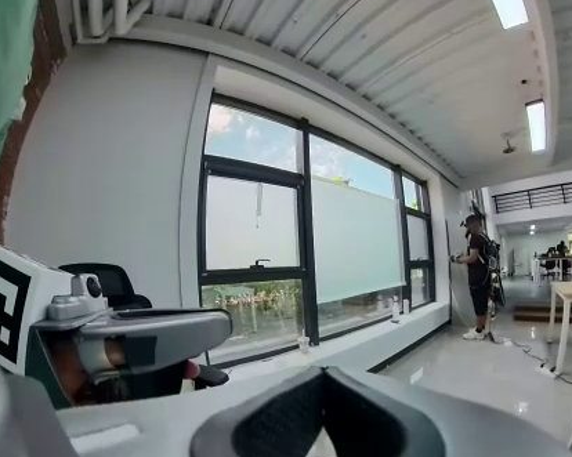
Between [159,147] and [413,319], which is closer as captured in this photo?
[159,147]

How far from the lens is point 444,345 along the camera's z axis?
5.938ft

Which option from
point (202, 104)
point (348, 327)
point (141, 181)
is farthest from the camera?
point (348, 327)

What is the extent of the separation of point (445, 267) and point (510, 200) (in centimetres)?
301.5

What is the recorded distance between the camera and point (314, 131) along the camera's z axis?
2.16m

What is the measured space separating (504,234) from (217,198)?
19.227ft

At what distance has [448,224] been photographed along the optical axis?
2.84m

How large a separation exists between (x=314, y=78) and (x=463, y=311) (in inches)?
142.36

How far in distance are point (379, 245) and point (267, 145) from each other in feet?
5.50

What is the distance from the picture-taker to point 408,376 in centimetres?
139.2

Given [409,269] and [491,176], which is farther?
[491,176]

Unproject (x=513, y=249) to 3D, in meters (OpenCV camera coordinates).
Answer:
(5.167, 0.233, 3.112)

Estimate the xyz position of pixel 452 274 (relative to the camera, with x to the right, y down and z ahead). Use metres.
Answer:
(2.613, 0.643, 2.599)

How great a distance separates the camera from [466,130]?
7.064 feet

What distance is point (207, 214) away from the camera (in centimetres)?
150.9

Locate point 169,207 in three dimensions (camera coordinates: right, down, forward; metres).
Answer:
(-0.644, -0.127, 1.128)

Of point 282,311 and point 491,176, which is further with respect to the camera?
point 491,176

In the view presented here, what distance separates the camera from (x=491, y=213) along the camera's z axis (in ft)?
12.22

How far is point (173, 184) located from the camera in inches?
45.74

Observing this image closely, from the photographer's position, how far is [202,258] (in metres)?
1.42

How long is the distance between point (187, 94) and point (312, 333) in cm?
203.2

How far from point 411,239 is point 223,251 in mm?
2600

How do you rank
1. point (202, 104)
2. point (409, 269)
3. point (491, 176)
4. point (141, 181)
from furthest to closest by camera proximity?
point (491, 176), point (409, 269), point (202, 104), point (141, 181)
